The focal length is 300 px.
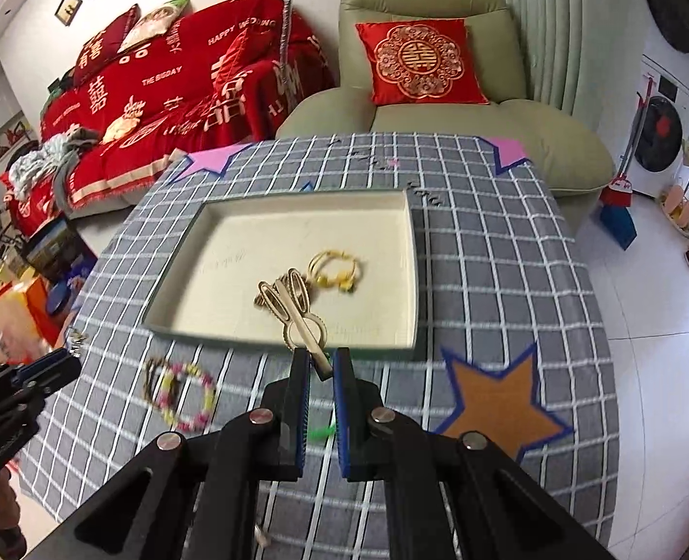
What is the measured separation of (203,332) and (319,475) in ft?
0.642

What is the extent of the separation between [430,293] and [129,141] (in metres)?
1.531

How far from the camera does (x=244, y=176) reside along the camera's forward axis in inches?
19.14

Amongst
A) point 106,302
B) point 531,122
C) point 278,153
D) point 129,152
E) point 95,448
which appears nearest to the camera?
point 95,448

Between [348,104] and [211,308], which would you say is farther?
[348,104]

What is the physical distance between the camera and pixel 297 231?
38.0cm

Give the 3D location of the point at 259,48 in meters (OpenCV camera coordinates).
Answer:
(-0.318, -0.936, 0.905)

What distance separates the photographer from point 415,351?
0.270 meters

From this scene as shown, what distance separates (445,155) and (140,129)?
5.068 ft

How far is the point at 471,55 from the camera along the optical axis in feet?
2.647

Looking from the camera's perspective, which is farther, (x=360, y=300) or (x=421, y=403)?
(x=360, y=300)

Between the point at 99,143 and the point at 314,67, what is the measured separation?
4.564 feet

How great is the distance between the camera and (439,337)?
0.900 feet

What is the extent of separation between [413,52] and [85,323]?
3.814ft

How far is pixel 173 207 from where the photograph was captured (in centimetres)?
47.0

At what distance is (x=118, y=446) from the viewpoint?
0.732 feet

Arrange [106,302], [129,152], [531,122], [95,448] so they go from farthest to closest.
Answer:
[129,152] → [531,122] → [106,302] → [95,448]

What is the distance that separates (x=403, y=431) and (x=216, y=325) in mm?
286

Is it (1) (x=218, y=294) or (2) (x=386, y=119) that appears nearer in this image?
(1) (x=218, y=294)

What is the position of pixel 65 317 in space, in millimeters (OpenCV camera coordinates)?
(-635, 84, 462)

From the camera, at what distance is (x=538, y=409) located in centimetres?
21.7

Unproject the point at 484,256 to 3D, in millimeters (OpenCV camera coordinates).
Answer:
(166, -28, 328)

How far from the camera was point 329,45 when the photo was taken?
48.19 inches
